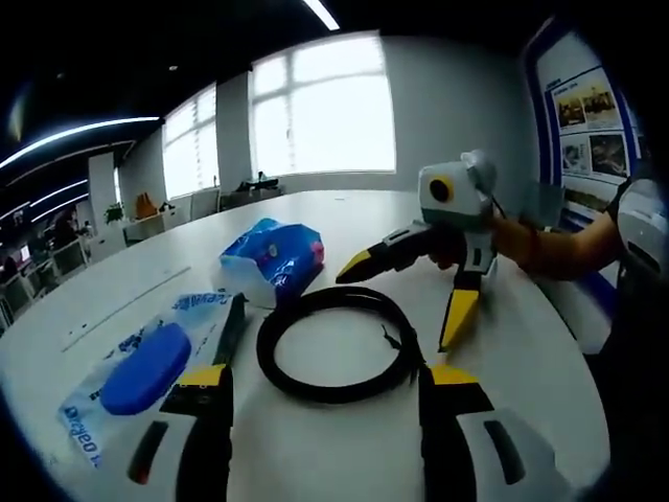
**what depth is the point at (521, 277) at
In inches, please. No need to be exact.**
About 9 inches from the camera.

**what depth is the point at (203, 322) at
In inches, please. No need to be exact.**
About 6 inches from the camera.

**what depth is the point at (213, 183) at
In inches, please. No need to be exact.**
About 112 inches from the camera.

